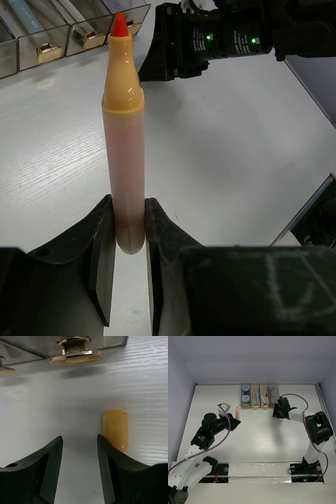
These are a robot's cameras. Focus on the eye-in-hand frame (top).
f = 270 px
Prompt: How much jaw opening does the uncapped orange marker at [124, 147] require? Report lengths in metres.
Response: 0.013 metres

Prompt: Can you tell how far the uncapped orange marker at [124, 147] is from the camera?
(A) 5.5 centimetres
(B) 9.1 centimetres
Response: B

